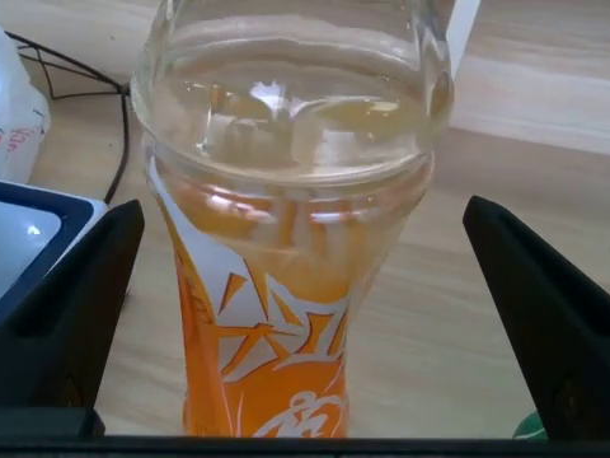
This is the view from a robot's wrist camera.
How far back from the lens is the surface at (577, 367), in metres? From the lens, the surface at (577, 367) is about 0.080 m away.
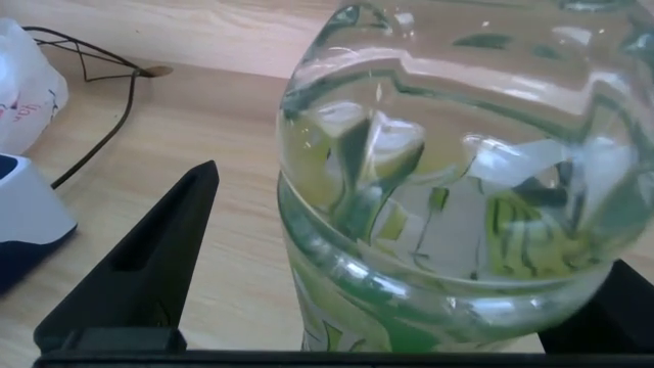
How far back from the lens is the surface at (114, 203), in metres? From the lens, the surface at (114, 203) is about 0.288 m away.
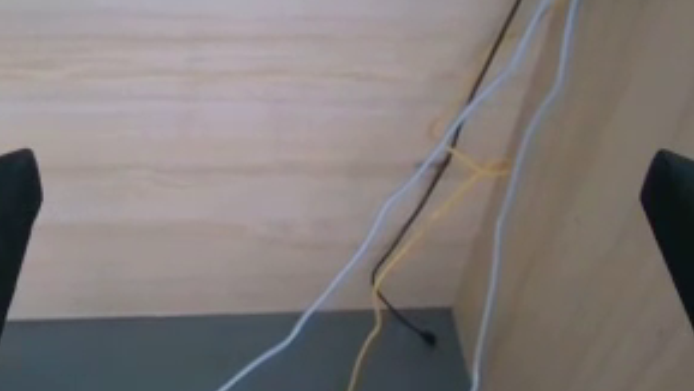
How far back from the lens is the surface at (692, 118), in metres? From the lens, the surface at (692, 118) is about 0.696 m away.
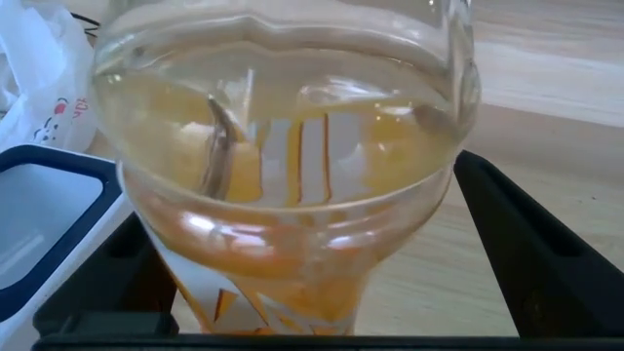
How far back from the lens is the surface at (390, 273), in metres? From the lens, the surface at (390, 273) is about 0.220 m away.
